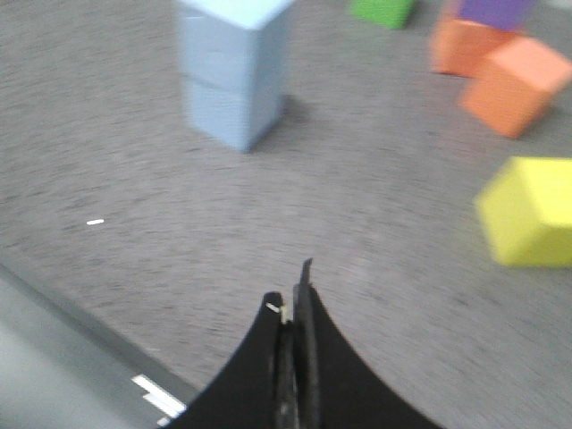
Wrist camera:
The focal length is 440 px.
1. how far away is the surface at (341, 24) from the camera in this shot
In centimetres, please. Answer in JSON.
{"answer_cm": 51.4}
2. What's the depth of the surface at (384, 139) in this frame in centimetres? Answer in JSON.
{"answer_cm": 41.2}
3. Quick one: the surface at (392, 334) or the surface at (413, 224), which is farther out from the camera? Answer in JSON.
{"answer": "surface at (413, 224)"}
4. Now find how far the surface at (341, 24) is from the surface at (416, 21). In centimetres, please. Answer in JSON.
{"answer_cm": 9.5}
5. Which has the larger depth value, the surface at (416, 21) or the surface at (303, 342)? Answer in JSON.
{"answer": "surface at (416, 21)"}
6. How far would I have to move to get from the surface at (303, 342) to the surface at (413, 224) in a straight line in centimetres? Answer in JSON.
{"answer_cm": 28.8}
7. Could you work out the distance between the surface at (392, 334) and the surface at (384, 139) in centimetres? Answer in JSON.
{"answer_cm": 18.6}
